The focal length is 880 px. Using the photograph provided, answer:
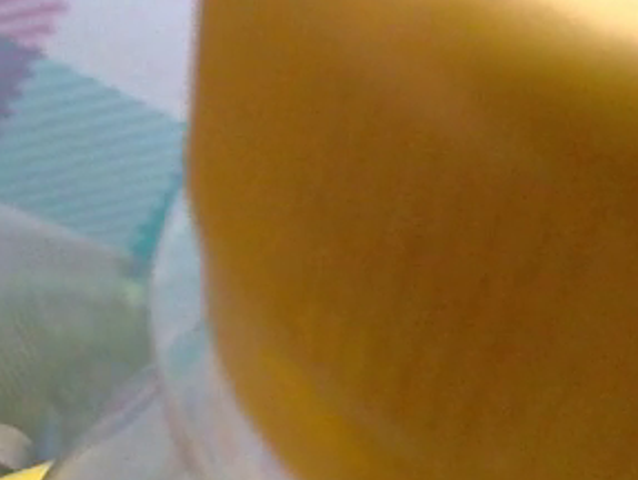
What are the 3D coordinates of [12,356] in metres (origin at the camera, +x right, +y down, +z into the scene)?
(-0.131, 0.050, 0.394)

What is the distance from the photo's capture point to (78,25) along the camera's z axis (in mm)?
407

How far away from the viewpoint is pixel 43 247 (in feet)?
1.580

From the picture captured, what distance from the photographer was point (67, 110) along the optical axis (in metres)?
0.434

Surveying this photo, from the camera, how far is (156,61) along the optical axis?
422 millimetres

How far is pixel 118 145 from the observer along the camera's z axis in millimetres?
448

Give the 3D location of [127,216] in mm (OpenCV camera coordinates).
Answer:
(-101, -13, 475)

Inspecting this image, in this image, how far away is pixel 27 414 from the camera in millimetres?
429

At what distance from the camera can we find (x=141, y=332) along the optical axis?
42.4cm

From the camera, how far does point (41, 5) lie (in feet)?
1.310

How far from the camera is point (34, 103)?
42.9cm
